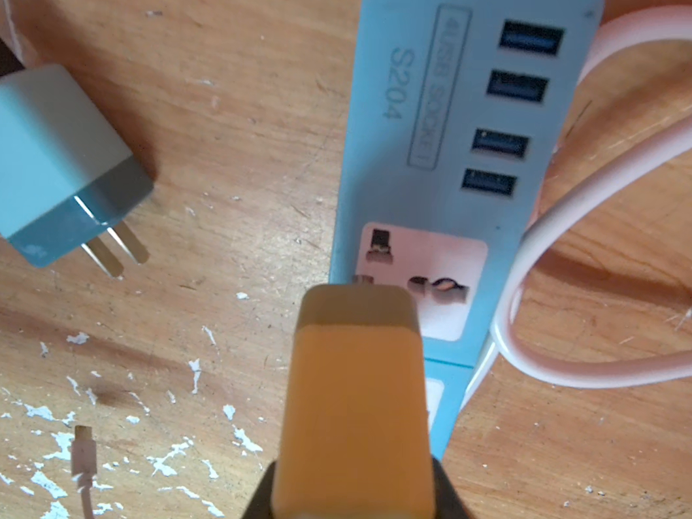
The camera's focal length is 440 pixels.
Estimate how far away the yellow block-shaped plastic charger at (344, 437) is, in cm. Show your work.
True size ≈ 2.5 cm
Edges: (281, 432), (428, 445)
Size in pixels = √((428 − 281)² + (445 − 432)²) = 148 px
Depth = focal length × true size ÷ size in pixels = 440 × 2.5 ÷ 148 = 7.4 cm
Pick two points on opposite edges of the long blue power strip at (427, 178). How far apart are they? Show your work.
True size ≈ 4.9 cm
Edges: (344, 150), (529, 214)
Size in pixels = √((529 − 344)² + (214 − 150)²) = 196 px
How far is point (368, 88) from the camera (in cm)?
10.1
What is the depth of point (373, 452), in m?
0.072
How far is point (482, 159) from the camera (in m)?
0.106
